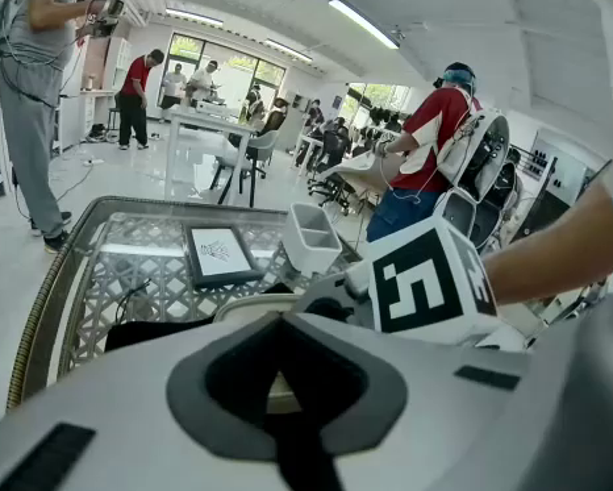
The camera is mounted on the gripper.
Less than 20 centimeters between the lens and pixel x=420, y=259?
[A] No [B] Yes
[B]
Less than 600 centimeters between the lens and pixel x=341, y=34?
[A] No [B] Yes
[B]
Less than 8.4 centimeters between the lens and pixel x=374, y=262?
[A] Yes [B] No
[B]
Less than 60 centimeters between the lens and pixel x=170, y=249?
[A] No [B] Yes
[B]
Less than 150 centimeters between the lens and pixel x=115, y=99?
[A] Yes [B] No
[B]
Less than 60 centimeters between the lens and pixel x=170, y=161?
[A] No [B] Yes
[A]
